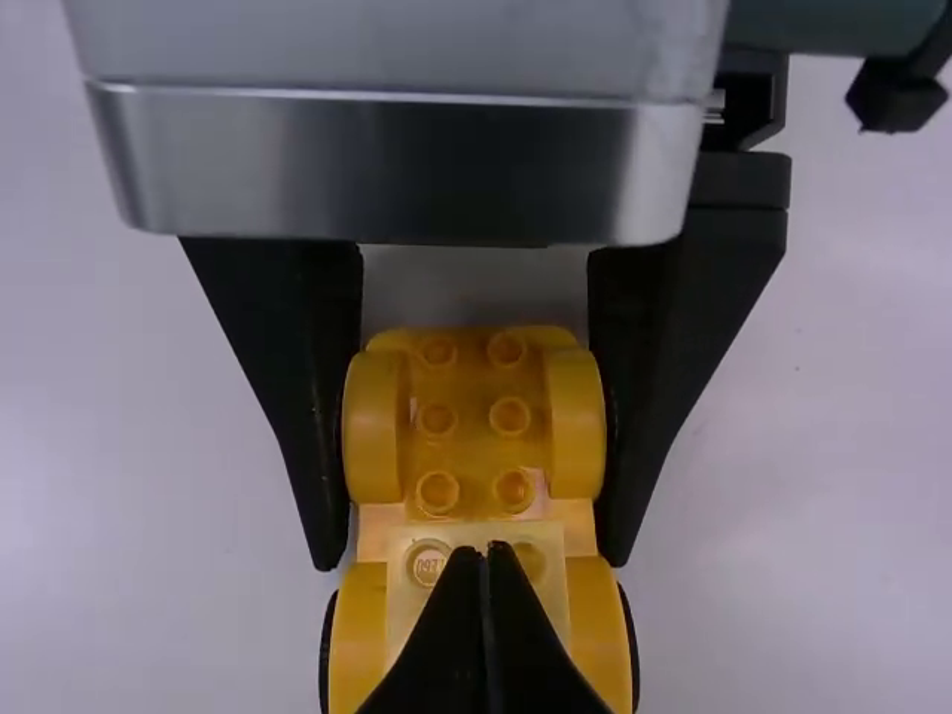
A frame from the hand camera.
Find how much the wheels located at (632,655) is above or below the end effector axis, per the wrist camera.
a. 3cm up
b. 3cm down
b.
left/right distance from the fingertips to the wheels located at (632,655)
a. 3cm to the right
b. 3cm to the left
a.
I want to know how far the wheels located at (632,655) is from the camera.
a. 18cm
b. 11cm
b.
